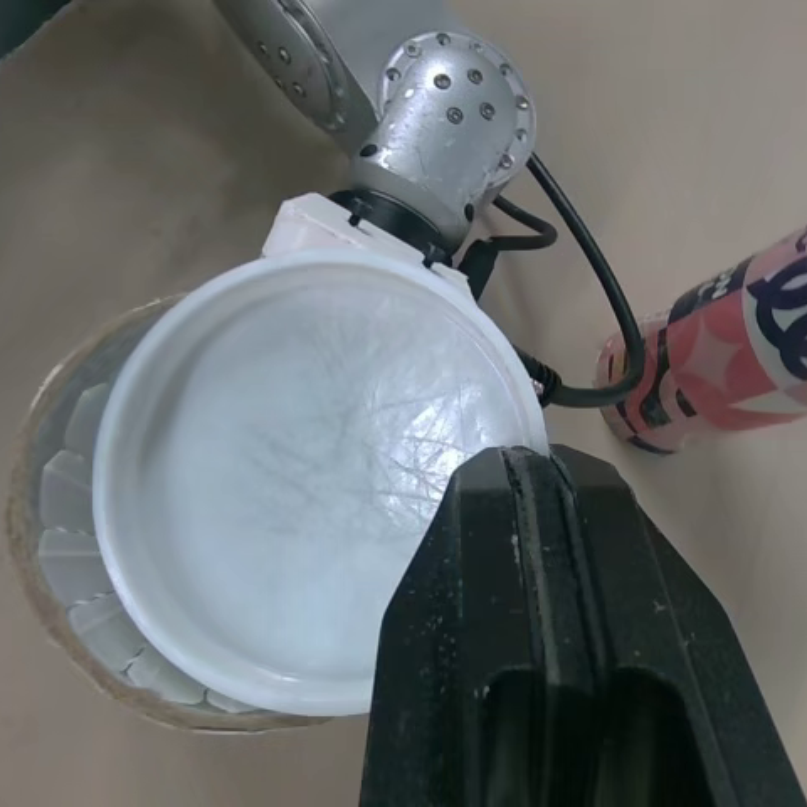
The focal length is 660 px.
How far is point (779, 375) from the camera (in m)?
0.222
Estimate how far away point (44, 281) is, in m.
0.208
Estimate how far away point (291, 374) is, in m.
0.107
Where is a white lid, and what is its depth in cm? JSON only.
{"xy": [291, 421], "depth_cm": 10.7}
